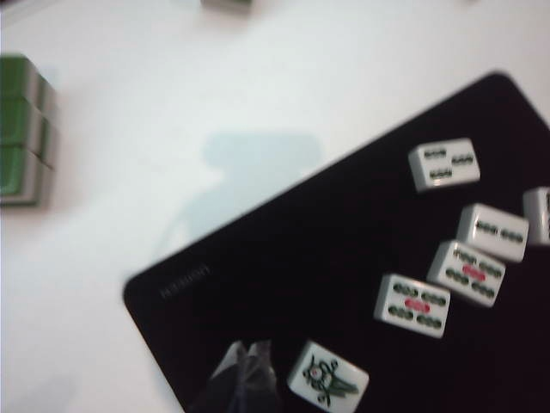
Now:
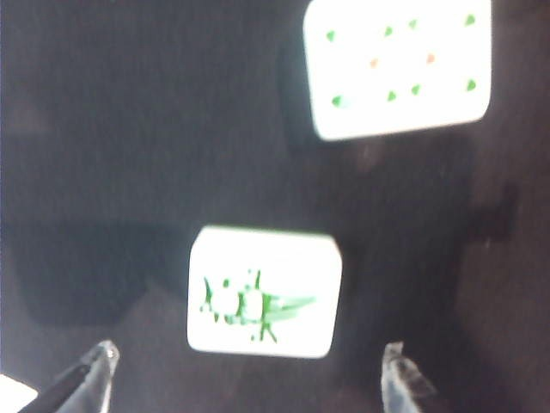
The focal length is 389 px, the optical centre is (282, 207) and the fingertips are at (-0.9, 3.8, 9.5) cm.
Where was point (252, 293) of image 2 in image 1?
[329, 374]
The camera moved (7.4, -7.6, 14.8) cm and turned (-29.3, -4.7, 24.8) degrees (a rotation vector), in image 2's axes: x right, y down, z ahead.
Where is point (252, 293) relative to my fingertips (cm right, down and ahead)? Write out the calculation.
Same point in image 1: (329, 374)
Lens distortion: small
With the camera's turn undone = (329, 374) rotated by (29.3, 4.7, -24.8) degrees = (379, 133)
Disparity in y = 133 - 293 = -160 px
Pixels from centre = 133 - 207 = -74 px
Depth = (focal length * move down - pixels from centre * move ahead) / disparity = (389 * (-7.6) - (-74) * 14.8) / (-160) = (-2956.4 - (-1095.2)) / (-160) = -1861.2 / (-160) = 11.6 cm
Right of the camera = (x - centre x) * depth / focal length = (252 - 282) * 11.6 / 389 = -0.9 cm
Down from the camera = (y - centre y) * depth / focal length = (293 - 207) * 11.6 / 389 = 2.6 cm
Offset = (right, down, depth) - fingertips = (-0.9, 2.6, 11.6) - (-0.9, 3.8, 9.5) = (0.0, -1.2, 2.1) cm
Between the fingers? no
